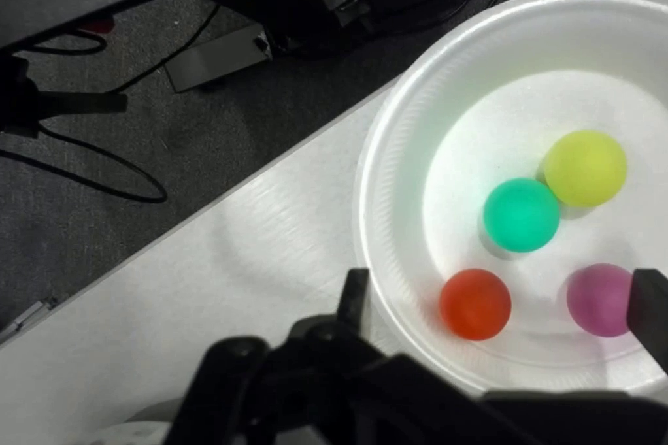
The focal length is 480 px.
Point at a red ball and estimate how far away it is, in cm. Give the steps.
Location: (473, 294)
Opposite edges: (439, 304), (511, 304)
Apparent span = 511 - 439 = 72 px
Actual span ≈ 3.9 cm
Depth = focal length · actual span / apparent span = 480 · 3.9 / 72 = 26.0 cm
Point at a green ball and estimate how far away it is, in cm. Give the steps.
Location: (520, 206)
Opposite edges: (483, 215), (559, 215)
Apparent span = 559 - 483 = 76 px
Actual span ≈ 3.8 cm
Depth = focal length · actual span / apparent span = 480 · 3.8 / 76 = 24.0 cm
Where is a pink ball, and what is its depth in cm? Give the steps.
Location: (599, 282)
Opposite edges: (596, 335), (600, 263)
Apparent span = √((600 - 596)² + (335 - 263)²) = 72 px
Actual span ≈ 3.8 cm
Depth = focal length · actual span / apparent span = 480 · 3.8 / 72 = 25.3 cm
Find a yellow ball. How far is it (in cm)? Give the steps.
Location: (584, 163)
Opposite edges: (557, 197), (614, 140)
Apparent span = √((614 - 557)² + (197 - 140)²) = 81 px
Actual span ≈ 3.8 cm
Depth = focal length · actual span / apparent span = 480 · 3.8 / 81 = 22.5 cm
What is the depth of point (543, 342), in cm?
27.9
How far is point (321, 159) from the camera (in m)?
0.272
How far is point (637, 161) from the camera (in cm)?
26.5
